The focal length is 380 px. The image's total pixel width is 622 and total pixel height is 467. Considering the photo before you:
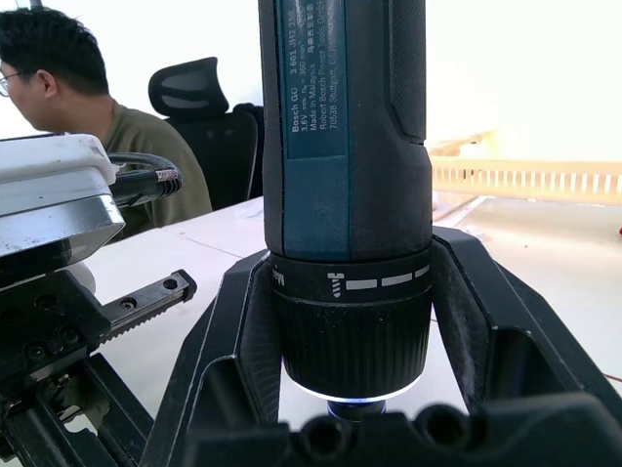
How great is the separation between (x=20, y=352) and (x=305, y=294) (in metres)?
0.08

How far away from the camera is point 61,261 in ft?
0.36

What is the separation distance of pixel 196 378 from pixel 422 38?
75mm

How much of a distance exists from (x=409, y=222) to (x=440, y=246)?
0.038 ft

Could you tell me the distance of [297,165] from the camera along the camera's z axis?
0.07 m

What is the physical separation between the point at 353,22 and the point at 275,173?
0.102 ft

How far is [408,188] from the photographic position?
74 millimetres

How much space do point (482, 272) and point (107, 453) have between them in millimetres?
109

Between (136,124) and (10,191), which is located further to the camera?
(136,124)

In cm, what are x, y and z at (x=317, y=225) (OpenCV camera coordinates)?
(0.1, -0.2, 7.3)

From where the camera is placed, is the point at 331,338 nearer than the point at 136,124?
Yes

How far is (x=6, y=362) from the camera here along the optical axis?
3.71 inches

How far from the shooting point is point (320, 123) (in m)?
0.07

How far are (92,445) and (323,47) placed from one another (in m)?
0.12

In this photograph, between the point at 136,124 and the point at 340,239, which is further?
the point at 136,124

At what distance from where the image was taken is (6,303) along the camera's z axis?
101mm

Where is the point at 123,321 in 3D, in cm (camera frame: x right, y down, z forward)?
(-6.2, 2.9, 12.4)

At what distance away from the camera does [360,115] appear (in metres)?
0.07

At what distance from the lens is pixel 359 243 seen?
0.07 meters

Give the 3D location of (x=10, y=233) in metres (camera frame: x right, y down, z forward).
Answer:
(-0.059, 0.000, 0.074)

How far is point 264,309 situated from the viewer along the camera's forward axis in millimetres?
77
